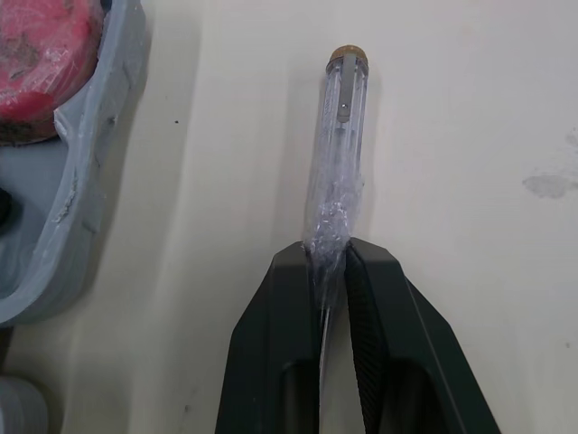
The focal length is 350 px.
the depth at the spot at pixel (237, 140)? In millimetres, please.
113 mm.
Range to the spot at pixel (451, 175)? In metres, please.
0.105 m.
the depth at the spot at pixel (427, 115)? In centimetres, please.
11.3 cm.
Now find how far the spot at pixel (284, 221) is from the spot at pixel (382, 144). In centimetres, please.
3.9 cm.
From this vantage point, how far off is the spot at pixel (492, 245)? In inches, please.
3.8 in.
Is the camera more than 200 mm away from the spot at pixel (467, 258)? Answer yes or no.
No.
